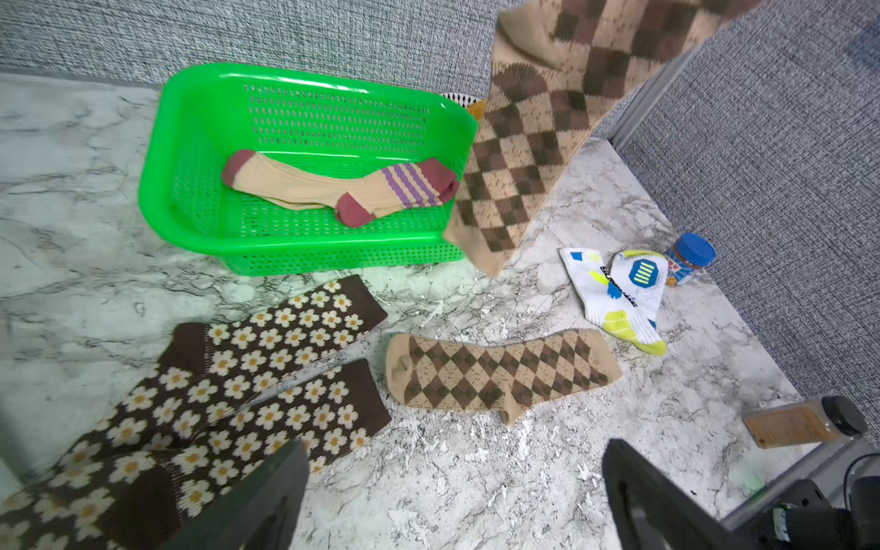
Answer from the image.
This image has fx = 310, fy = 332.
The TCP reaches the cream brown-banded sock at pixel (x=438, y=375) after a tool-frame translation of 12 mm to the left, 155 mm down and 199 mm forward.
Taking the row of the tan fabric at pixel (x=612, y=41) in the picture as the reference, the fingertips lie below it.
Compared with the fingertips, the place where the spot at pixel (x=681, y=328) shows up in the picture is higher.
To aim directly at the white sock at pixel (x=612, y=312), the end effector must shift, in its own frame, down.
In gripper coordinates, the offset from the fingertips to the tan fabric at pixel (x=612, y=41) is 86 mm to the right, 121 mm up and 136 mm forward.
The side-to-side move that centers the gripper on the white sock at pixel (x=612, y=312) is 243 mm to the right.
